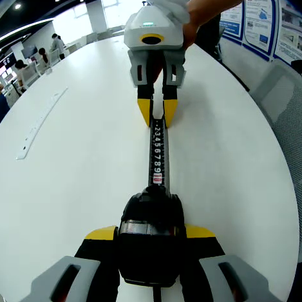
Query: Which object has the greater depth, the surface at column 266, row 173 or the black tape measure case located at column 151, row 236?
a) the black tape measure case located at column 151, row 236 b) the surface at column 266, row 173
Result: b)
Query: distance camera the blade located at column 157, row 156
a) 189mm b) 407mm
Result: a)
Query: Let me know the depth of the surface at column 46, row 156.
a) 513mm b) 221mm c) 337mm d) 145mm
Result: b)
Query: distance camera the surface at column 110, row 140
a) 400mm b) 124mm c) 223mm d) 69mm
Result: c)
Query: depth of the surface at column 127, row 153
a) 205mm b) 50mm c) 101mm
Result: a)
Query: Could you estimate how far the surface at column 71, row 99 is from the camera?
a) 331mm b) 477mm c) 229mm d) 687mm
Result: a)
